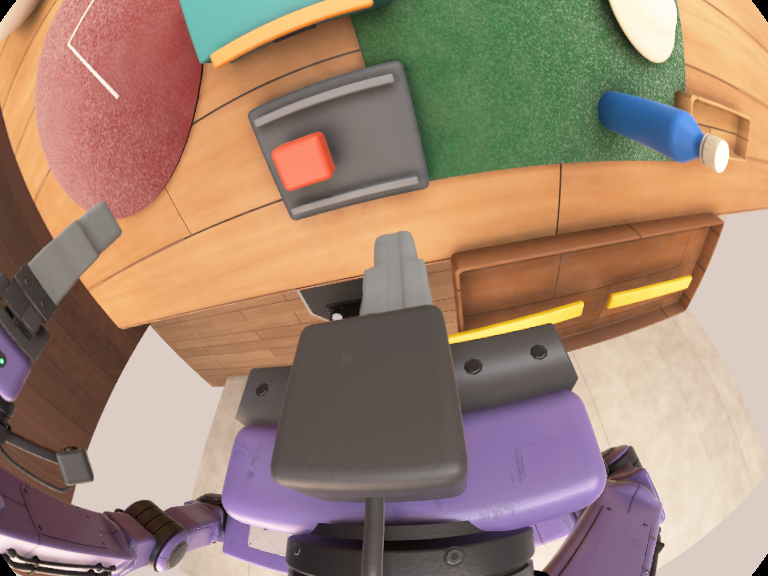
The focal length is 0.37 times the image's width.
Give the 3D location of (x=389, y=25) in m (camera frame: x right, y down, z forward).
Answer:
(0.005, -0.218, 0.161)

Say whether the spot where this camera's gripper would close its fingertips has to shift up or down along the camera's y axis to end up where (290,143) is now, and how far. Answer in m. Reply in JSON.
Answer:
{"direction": "up", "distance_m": 0.090}

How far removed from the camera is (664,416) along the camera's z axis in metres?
0.88

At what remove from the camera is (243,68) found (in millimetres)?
182

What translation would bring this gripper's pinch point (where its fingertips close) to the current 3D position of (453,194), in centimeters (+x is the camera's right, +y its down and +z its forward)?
(6.3, -7.6, 11.4)

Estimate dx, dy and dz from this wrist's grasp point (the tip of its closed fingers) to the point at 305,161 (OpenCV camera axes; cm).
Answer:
(-6.7, -7.6, 3.6)

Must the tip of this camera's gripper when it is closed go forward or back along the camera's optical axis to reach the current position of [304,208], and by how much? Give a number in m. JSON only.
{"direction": "forward", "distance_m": 0.088}

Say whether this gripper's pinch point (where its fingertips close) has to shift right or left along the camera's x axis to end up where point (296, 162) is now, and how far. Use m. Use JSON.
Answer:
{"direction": "left", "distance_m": 0.074}

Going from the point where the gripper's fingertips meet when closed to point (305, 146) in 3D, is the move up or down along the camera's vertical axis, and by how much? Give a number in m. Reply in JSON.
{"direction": "up", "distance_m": 0.085}

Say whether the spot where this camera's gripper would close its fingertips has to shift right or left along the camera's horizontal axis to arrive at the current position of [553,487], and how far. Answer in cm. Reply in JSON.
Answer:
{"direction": "right", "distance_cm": 2.5}

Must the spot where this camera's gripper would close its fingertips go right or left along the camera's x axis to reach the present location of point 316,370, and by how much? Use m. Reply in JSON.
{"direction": "left", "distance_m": 0.020}

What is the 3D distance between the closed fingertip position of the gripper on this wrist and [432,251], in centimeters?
16.9

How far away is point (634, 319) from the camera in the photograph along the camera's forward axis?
384 mm

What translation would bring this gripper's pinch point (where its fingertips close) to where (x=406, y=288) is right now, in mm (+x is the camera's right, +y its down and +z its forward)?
(1, 19, -47)

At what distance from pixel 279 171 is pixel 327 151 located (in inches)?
1.60

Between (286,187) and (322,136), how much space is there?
5.0 cm

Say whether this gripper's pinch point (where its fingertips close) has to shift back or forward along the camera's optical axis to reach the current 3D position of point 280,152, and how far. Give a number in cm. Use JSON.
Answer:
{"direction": "forward", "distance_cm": 3.0}

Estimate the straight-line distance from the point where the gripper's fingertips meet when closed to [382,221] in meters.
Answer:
0.15

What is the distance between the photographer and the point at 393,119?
202 mm

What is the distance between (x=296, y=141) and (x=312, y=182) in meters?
0.04
